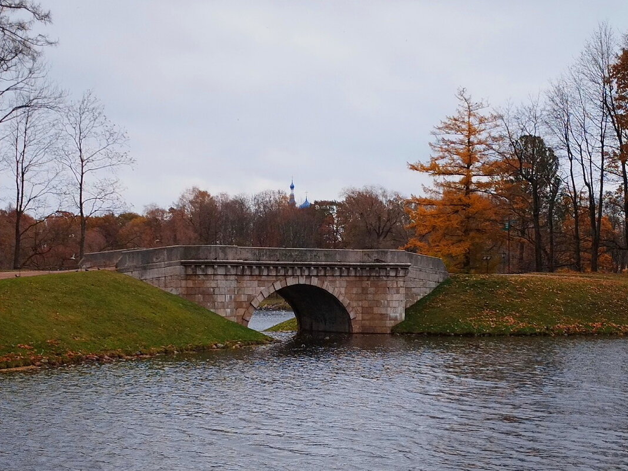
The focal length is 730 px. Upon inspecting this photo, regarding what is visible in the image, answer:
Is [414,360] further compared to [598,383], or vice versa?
[414,360]

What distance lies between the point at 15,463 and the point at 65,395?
5.56 meters

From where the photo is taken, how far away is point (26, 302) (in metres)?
26.2

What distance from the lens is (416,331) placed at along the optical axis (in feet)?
124

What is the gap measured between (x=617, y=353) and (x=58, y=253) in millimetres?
50557

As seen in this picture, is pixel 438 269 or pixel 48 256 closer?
pixel 438 269

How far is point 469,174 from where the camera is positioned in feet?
158

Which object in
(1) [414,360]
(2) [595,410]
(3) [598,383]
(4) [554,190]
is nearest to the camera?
(2) [595,410]

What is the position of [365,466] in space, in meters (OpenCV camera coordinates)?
(0.95, 4.25, 13.38)

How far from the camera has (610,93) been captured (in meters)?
51.7

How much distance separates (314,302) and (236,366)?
1720 centimetres

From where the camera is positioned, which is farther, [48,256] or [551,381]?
[48,256]

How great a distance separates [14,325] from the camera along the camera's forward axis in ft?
79.2

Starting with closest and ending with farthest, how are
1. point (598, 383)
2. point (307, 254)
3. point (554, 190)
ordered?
point (598, 383) < point (307, 254) < point (554, 190)

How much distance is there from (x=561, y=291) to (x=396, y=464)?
3110 cm

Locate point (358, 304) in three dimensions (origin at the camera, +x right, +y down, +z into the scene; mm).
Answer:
(2359, 3639, 38136)

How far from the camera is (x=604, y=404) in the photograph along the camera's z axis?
18862 millimetres

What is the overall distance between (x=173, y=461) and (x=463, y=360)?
628 inches

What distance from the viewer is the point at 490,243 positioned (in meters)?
56.2

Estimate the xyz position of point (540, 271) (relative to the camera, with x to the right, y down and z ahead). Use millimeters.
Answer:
(16622, 2674, 53387)

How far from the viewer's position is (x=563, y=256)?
68.7 metres

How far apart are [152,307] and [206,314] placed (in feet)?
10.1

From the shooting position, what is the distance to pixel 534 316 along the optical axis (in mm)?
38615
